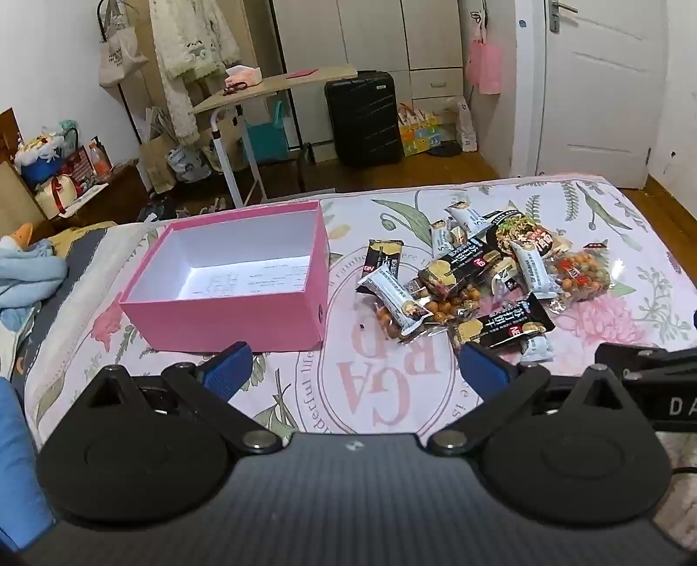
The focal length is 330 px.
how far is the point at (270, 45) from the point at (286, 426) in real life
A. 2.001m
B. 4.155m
A.
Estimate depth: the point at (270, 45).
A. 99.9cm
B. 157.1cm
B.
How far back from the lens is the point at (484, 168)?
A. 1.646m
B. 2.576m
A.
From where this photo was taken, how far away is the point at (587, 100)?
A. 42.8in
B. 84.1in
A.
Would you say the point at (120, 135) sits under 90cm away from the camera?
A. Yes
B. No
B.
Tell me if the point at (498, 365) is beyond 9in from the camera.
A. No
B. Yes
A.
